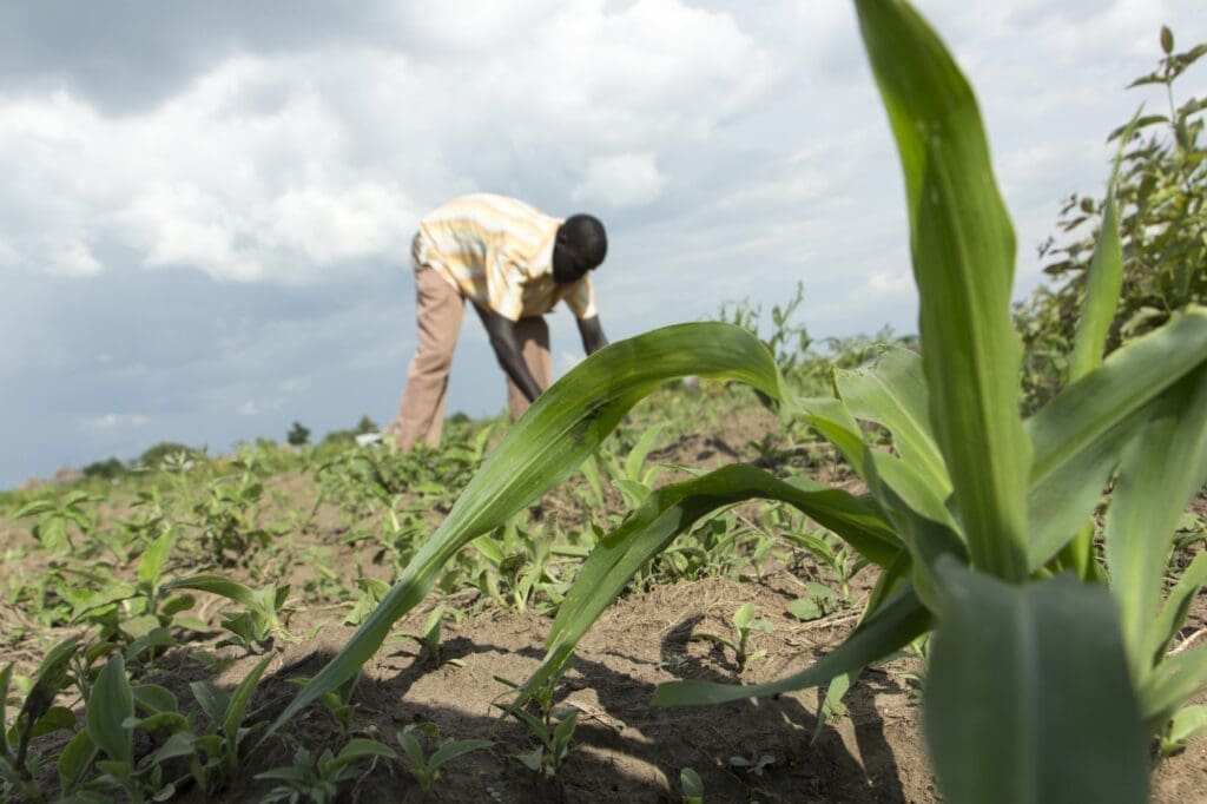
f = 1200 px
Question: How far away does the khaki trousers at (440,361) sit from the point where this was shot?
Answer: 469.9 cm

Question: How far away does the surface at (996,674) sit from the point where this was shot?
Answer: 129.9 cm

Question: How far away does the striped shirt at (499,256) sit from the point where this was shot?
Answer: 446.4 cm

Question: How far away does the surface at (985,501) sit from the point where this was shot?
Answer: 145.2 cm

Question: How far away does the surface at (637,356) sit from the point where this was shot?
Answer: 164.2 cm

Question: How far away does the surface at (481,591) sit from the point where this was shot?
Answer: 223.7 cm

